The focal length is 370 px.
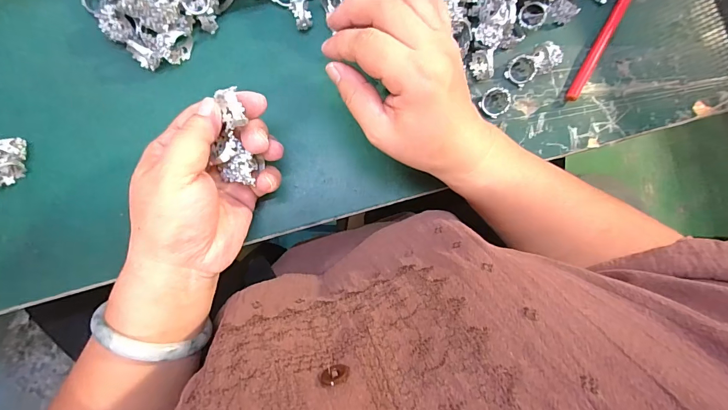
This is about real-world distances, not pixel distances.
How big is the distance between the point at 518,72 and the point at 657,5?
0.149m

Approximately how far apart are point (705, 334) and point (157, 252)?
26.9 centimetres

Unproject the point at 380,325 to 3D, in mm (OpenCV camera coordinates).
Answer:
(8, 61, 184)

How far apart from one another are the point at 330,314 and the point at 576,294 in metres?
0.127

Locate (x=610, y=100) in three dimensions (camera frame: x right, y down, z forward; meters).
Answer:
(0.215, -0.091, 0.323)

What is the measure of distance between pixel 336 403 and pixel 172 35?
0.260m

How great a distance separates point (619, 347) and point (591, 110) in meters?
0.233

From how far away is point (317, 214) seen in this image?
0.287 m

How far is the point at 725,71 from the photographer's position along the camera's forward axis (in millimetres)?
336

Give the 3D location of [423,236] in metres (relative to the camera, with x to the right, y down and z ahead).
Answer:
(0.041, 0.022, 0.255)

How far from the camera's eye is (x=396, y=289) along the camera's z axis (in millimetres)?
207

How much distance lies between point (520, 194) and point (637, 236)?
0.099 metres

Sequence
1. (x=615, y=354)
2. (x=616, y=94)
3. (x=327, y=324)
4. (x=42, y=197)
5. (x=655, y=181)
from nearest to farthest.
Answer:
(x=615, y=354) < (x=327, y=324) < (x=42, y=197) < (x=616, y=94) < (x=655, y=181)

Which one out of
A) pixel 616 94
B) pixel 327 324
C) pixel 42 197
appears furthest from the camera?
pixel 616 94

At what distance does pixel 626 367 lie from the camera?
14.8cm

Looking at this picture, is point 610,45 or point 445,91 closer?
point 445,91

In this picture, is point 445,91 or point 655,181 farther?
point 655,181

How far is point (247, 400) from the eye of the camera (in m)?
0.158

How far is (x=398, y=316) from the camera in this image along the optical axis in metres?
0.187

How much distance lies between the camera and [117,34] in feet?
0.845

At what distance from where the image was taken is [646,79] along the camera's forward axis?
326 millimetres

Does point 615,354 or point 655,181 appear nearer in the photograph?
point 615,354

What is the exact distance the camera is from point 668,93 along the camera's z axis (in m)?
0.328
